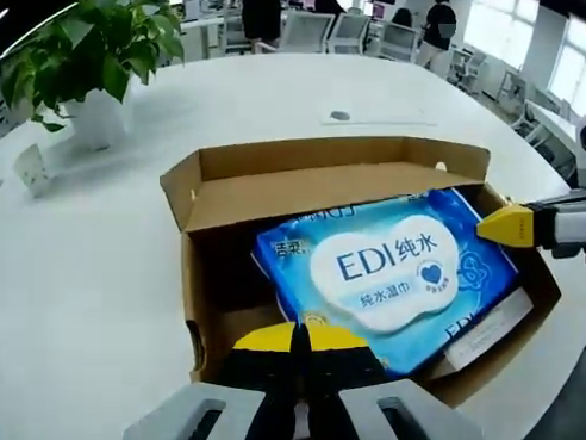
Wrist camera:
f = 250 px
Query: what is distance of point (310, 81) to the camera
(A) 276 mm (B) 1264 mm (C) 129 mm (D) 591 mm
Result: (D) 591 mm
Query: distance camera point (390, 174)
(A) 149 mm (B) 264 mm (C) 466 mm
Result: (B) 264 mm
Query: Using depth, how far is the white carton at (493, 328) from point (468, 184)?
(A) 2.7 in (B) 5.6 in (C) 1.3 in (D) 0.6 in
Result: (B) 5.6 in
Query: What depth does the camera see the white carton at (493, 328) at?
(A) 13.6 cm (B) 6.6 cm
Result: (A) 13.6 cm
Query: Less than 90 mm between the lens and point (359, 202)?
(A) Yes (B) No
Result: (B) No
